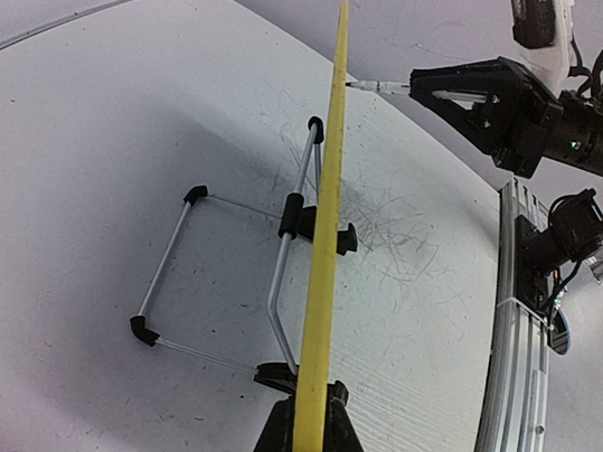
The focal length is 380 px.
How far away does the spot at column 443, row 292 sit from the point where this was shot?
Depth: 0.427m.
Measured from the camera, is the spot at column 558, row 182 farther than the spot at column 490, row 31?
yes
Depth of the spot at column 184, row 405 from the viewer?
About 0.244m.
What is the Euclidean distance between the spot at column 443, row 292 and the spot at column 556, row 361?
Roughly 0.235m in a straight line.
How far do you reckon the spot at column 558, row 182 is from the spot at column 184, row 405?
About 0.722m, straight-line.
